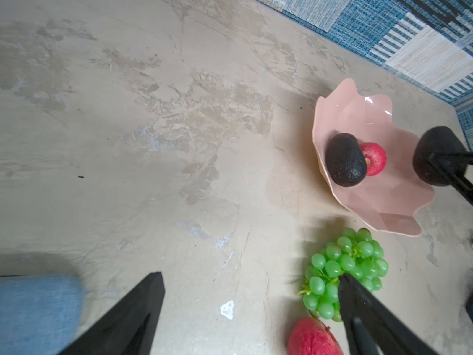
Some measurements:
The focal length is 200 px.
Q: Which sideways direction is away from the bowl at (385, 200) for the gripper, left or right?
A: left
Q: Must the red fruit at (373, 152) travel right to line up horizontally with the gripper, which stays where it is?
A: Nope
